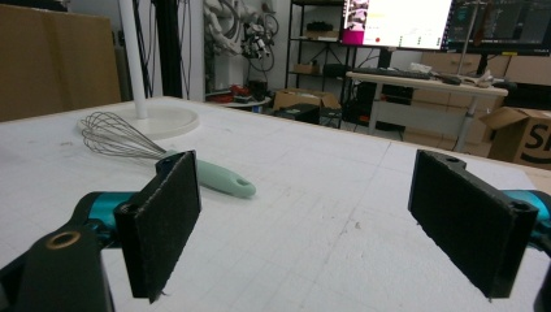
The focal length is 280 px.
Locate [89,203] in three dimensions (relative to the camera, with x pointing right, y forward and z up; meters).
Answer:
(-0.050, 0.075, -0.013)

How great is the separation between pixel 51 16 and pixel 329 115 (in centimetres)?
153.8

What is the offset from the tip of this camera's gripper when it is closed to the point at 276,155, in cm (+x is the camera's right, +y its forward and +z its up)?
(-0.7, 31.6, 0.7)

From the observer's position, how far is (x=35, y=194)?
0.291 m

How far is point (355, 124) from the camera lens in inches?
113.66

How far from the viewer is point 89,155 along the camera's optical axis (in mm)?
388

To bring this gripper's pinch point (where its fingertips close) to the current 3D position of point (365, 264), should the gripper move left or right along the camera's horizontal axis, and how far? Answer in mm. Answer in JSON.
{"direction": "right", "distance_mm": 64}

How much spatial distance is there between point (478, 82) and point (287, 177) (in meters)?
1.470

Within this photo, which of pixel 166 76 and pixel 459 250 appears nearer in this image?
pixel 459 250

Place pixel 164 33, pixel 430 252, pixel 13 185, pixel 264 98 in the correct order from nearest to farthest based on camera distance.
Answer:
pixel 430 252, pixel 13 185, pixel 164 33, pixel 264 98

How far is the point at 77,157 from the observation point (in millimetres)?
377

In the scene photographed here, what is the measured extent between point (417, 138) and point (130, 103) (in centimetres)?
243.5

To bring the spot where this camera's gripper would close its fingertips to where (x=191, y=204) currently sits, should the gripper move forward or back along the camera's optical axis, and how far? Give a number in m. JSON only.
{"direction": "back", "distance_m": 0.017}

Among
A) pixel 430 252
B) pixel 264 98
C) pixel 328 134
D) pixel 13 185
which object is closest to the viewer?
pixel 430 252

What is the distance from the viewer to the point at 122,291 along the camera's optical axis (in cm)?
18.8

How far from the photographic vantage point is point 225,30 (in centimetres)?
288.6

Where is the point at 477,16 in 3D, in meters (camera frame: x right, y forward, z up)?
(1.061, 1.470, 0.731)

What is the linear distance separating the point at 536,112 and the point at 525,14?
0.506 m

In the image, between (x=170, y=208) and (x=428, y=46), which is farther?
(x=428, y=46)

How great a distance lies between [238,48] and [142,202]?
311.9 centimetres

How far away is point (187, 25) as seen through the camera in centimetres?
231.1

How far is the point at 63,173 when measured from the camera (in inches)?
13.19

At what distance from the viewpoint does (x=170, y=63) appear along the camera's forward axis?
130.0 cm

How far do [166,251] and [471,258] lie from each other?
0.084 m

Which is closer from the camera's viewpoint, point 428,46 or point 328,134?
point 328,134

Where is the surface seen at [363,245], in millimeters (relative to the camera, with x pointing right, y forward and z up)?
(77, 248, -79)

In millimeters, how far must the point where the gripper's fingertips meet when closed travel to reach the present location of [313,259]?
141
